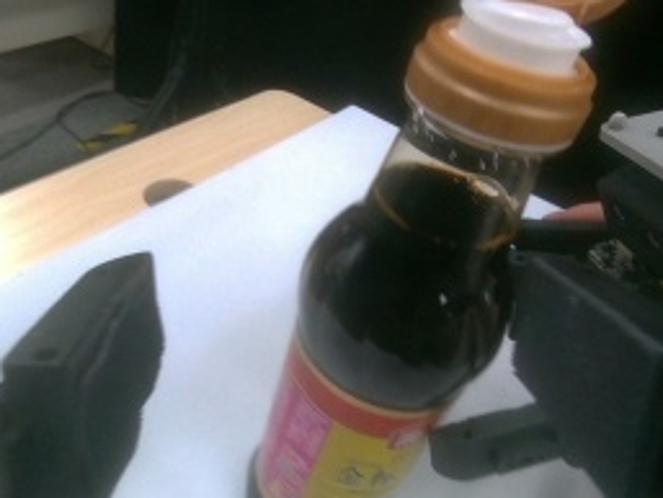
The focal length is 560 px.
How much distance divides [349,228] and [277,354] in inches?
7.76

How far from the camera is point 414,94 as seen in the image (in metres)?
0.130

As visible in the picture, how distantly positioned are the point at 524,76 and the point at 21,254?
36.7cm

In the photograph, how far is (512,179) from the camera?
132 millimetres

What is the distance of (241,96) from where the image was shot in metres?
1.458

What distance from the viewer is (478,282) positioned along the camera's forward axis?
0.152 meters

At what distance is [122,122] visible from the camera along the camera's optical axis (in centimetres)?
174.4

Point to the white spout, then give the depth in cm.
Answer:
(522,27), 12.0 cm

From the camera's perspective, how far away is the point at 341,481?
196mm

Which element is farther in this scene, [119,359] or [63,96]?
[63,96]

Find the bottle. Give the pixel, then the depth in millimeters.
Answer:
[383, 334], 152 millimeters

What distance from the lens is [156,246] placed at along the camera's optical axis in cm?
38.4

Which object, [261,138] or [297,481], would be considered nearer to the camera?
[297,481]

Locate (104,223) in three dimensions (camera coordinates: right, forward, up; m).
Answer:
(-0.176, 0.421, 0.020)

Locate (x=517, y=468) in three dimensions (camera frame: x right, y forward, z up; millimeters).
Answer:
(59, 183, -70)

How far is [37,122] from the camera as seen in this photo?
1636mm

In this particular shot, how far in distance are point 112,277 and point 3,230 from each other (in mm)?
364

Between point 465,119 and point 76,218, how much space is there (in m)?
0.372

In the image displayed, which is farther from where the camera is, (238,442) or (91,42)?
(91,42)
